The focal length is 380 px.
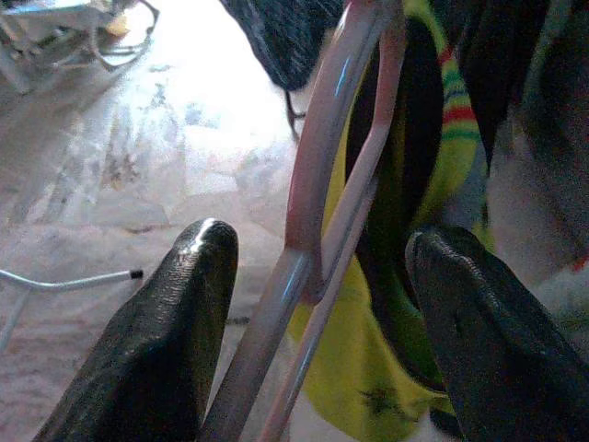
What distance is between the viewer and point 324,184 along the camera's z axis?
0.091 metres

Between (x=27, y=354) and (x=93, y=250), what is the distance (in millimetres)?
291

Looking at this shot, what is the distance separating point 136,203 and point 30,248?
321 millimetres

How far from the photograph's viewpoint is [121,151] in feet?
4.316

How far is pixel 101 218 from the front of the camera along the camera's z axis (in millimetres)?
1110

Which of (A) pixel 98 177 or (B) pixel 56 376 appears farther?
(A) pixel 98 177

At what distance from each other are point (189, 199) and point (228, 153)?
214 millimetres

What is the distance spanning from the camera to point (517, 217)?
0.923 m

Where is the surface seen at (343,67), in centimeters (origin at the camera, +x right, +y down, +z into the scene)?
(1.1, -3.7, 9.0)

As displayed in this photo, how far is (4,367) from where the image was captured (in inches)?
34.11

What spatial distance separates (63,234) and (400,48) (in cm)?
120.9

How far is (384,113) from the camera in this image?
5.72 inches

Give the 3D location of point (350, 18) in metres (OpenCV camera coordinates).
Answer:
(0.013, -0.051, 0.095)

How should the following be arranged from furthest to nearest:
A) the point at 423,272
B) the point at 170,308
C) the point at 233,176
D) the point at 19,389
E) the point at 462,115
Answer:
the point at 233,176, the point at 19,389, the point at 462,115, the point at 423,272, the point at 170,308

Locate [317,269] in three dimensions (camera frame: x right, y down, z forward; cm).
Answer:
(0.5, 1.4, 10.2)

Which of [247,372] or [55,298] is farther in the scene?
[55,298]

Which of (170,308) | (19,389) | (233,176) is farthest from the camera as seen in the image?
(233,176)

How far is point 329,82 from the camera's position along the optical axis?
0.090 meters

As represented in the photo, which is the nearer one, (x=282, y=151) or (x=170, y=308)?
(x=170, y=308)

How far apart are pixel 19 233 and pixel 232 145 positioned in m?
0.700

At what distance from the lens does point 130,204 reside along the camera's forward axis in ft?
3.707

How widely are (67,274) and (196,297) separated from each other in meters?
1.111

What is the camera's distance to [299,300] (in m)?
0.099
